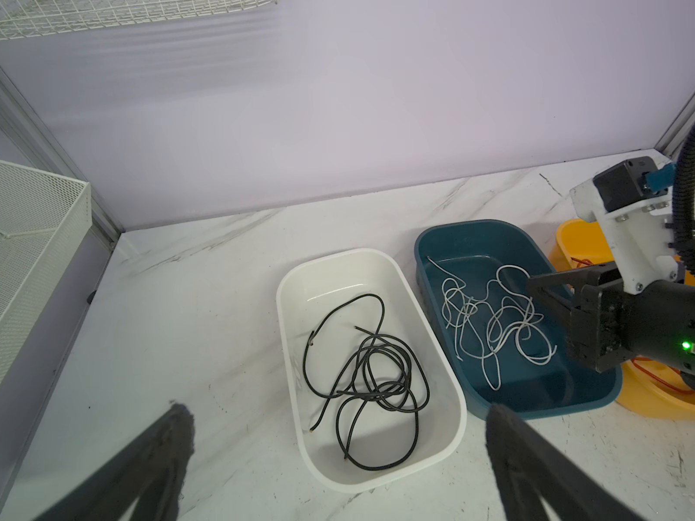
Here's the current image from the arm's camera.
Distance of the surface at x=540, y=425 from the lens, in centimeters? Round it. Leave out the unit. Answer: 33
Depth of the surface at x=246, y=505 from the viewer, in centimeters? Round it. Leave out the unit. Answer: 29
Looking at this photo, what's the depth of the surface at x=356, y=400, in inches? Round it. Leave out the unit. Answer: 14
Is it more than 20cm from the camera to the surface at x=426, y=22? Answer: Yes
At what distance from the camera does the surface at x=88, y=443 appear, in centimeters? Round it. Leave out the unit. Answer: 33
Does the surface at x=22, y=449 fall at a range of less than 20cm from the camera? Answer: No
